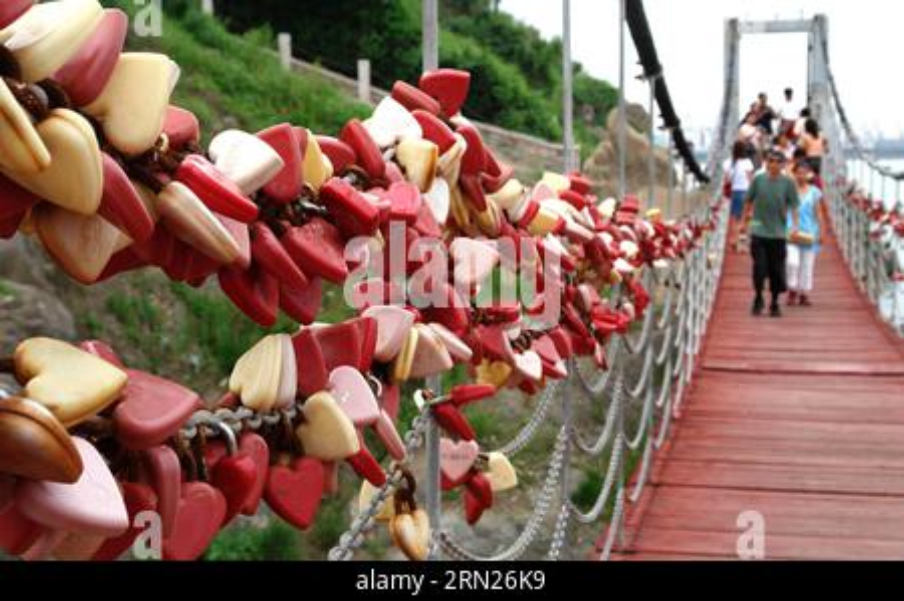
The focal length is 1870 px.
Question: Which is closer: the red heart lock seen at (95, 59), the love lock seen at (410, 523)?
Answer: The nearer one is the red heart lock.

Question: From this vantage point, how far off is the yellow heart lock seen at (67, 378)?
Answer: Roughly 1.048 meters from the viewpoint.

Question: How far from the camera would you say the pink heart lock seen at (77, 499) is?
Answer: I'd estimate 1.032 meters.

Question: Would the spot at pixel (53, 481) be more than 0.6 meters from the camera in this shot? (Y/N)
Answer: Y

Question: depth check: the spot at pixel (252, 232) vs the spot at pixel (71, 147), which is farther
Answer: It would be the spot at pixel (252, 232).

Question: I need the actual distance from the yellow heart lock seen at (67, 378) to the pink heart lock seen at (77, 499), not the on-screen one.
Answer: The distance is about 0.068 meters.

